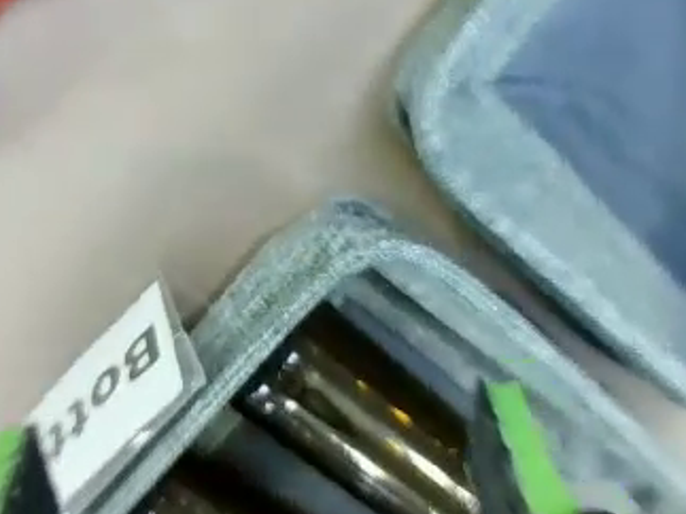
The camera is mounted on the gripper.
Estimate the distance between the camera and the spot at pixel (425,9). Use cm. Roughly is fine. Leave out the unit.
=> 31
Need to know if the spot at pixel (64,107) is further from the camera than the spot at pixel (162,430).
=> yes
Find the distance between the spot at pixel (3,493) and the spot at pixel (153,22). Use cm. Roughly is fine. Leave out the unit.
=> 22
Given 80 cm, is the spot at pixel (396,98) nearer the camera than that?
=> yes
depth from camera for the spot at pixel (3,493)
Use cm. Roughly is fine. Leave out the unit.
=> 12
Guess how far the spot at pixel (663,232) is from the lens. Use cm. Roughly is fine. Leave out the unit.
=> 33
